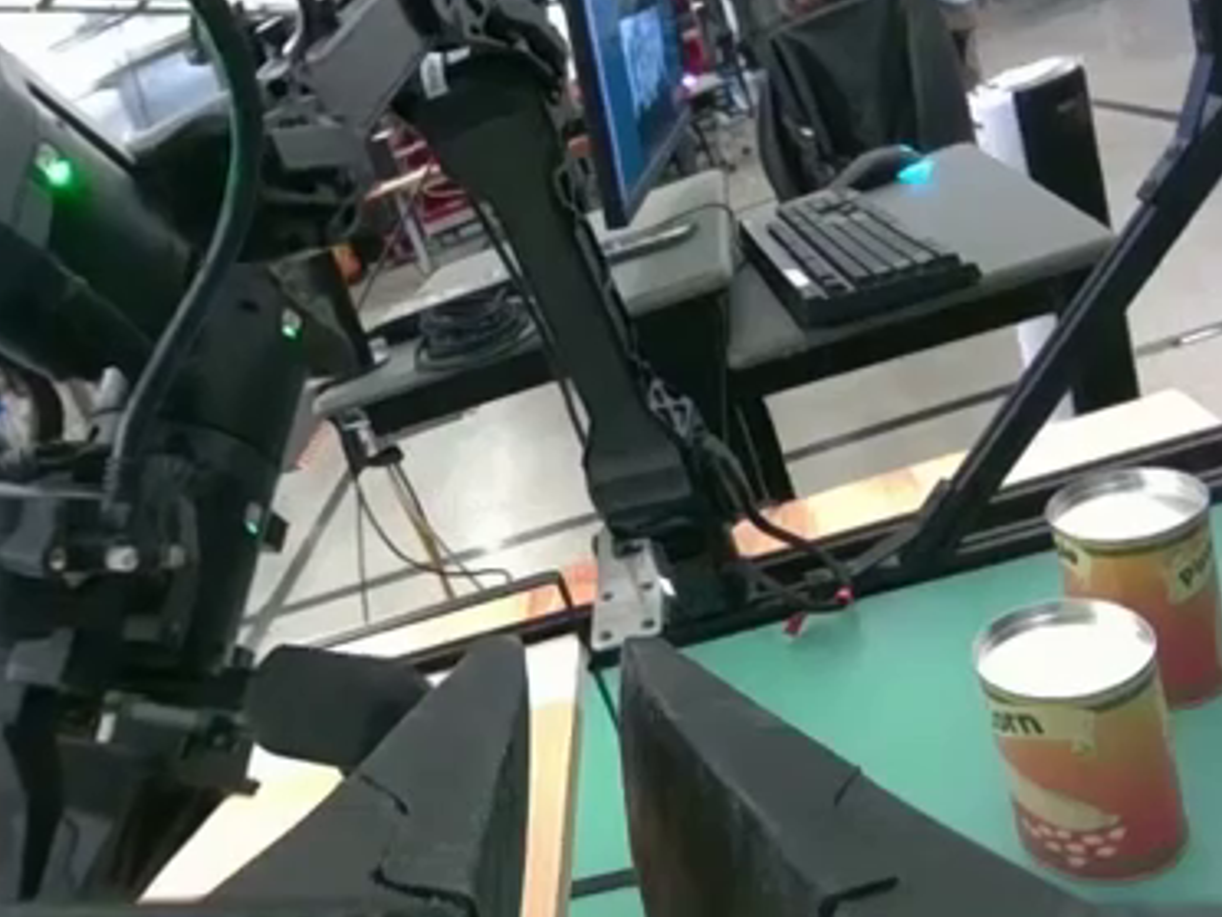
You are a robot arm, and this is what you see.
### Need to know how long the can seen at (1069, 668) is before moving on. Answer in cm.
11.5

### For this image, determine the depth of the can seen at (1069, 668). Answer in cm.
42.4

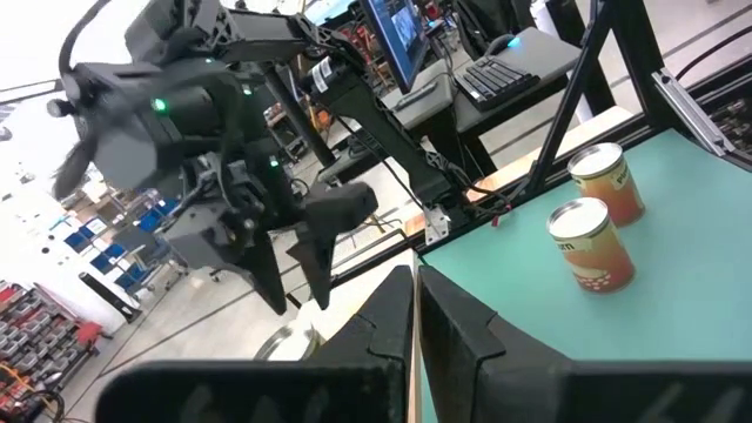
### For this image, determine the depth of the can seen at (581, 227). Answer in cm.
42.5

